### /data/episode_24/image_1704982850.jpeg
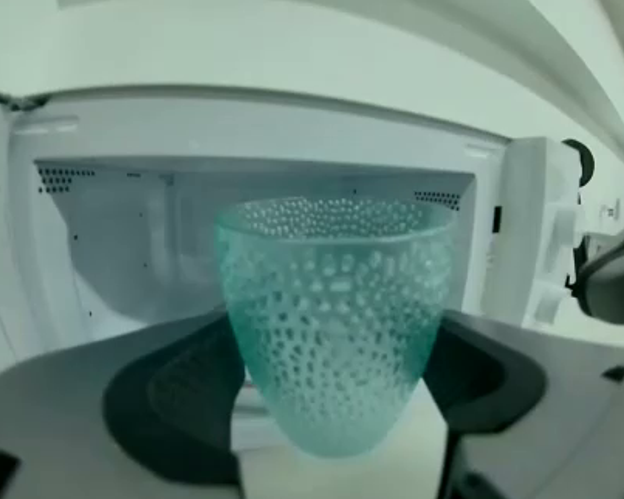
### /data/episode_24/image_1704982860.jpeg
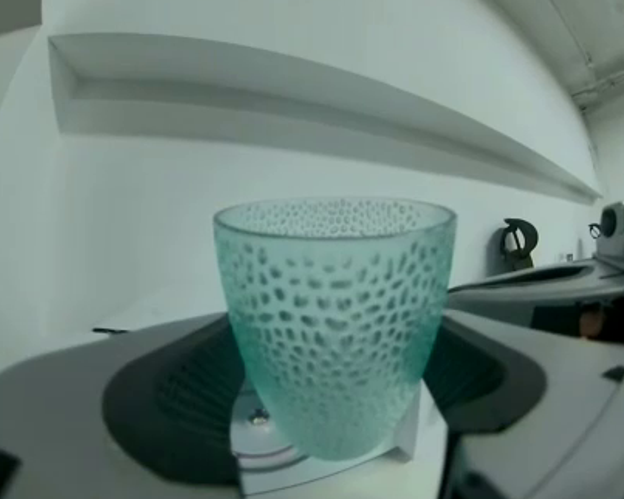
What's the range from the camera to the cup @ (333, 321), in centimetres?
4.9cm

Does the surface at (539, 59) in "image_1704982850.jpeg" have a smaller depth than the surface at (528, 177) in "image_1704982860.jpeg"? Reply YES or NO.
YES

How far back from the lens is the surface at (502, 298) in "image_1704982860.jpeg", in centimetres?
8.9cm

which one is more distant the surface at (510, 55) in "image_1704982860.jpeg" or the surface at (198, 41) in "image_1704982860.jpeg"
the surface at (510, 55) in "image_1704982860.jpeg"

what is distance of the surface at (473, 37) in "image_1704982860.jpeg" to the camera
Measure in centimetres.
65.2cm

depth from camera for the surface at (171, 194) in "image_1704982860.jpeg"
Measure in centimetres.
45.4cm

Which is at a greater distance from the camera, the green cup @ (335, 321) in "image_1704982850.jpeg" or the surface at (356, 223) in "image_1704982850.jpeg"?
the surface at (356, 223) in "image_1704982850.jpeg"

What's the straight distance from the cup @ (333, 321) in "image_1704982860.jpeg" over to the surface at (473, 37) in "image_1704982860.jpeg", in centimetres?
137.1cm

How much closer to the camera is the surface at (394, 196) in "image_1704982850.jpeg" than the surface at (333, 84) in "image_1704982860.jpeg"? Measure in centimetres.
22.0cm

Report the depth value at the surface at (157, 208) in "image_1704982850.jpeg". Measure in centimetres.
29.0cm

